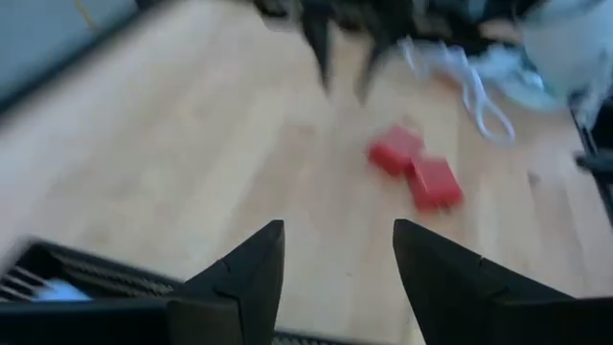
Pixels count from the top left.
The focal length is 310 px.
Seen from the camera, the spot at (113,19) lies at a depth of 19.0 in.
Comparing the spot at (49,139) with the spot at (353,313), the object at greater depth is the spot at (49,139).
The distance between the lens and the spot at (290,88) is 17.8 in.
Between the spot at (268,103) and the spot at (226,35), the one lying at greater depth is the spot at (226,35).
Along the camera's viewing axis, the spot at (132,77) is 16.9 in out.
